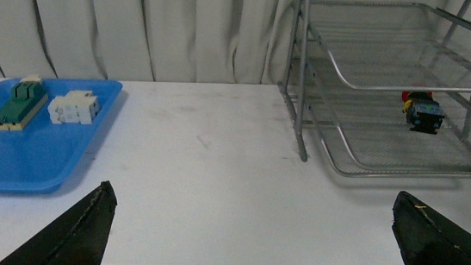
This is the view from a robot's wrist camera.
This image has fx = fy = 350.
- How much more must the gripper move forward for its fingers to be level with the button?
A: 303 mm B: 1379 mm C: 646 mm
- A
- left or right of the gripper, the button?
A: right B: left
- A
